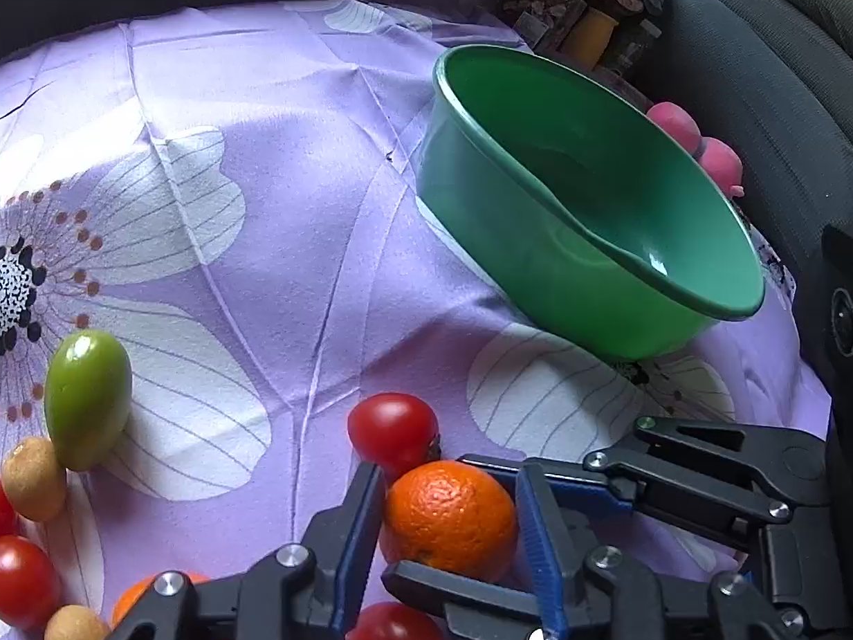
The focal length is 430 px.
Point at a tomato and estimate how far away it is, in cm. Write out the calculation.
Location: (393, 430)
Edge pixels: (356, 453), (433, 411)
Apparent size = √((433 − 356)² + (453 − 411)²) = 88 px
Real size ≈ 2.9 cm
Distance = focal length × real size / apparent size = 430 × 2.9 / 88 = 14.2 cm
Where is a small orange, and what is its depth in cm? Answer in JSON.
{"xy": [452, 527], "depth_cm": 10.7}
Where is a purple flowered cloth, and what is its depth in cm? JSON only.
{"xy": [317, 195], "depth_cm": 16.2}
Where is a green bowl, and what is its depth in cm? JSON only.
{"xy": [559, 147], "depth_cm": 26.8}
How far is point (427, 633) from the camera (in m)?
0.11
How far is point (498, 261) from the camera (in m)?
0.16
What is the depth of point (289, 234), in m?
0.15
